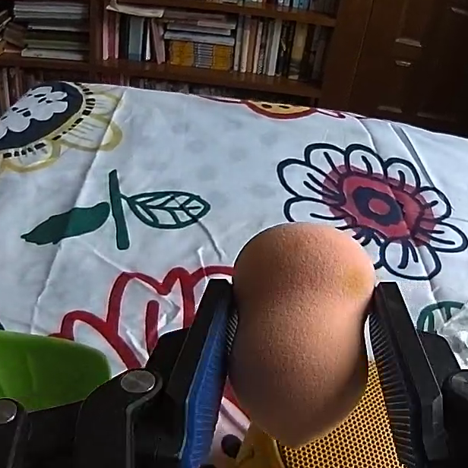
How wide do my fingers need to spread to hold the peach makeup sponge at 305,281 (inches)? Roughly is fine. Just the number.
1
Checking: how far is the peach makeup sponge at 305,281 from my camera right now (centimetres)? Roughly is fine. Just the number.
10
